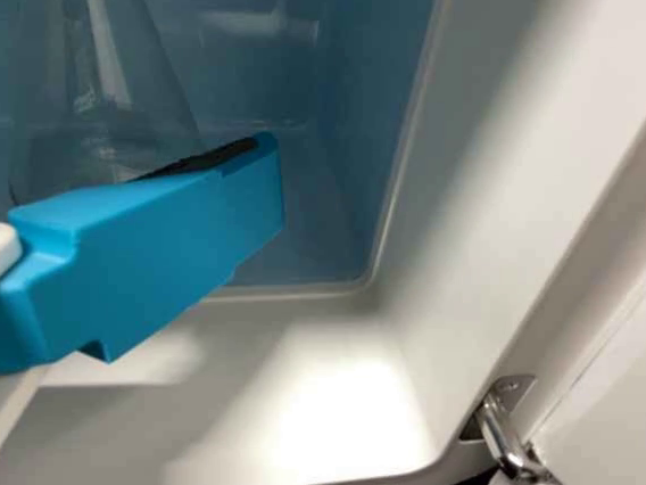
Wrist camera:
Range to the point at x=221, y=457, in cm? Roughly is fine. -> about 17 cm
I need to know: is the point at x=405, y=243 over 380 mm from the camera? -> no
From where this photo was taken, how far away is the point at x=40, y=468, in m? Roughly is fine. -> about 0.16 m
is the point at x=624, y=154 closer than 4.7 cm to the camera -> no
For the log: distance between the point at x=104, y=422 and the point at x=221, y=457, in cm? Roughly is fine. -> about 4 cm
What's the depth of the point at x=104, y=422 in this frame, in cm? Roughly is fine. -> about 17 cm
